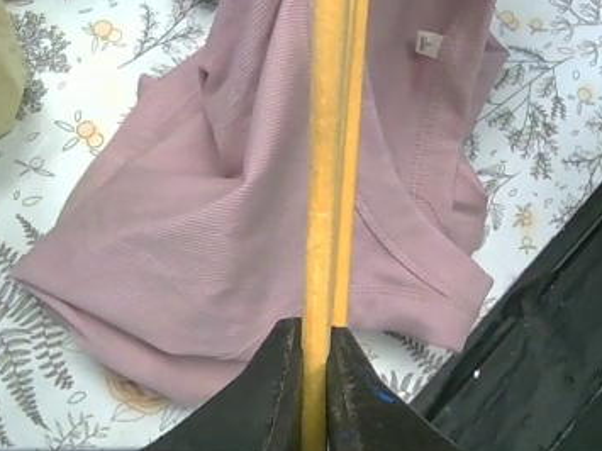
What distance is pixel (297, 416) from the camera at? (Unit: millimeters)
107 mm, roughly.
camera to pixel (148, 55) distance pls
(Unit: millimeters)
Pixel (148, 55) sits about 384 mm away.
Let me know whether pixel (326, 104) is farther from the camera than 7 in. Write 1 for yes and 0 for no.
0
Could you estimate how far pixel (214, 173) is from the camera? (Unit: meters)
It's about 0.337 m away.
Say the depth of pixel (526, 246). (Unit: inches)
Maybe 15.4 in.
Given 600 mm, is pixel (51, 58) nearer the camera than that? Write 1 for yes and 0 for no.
1
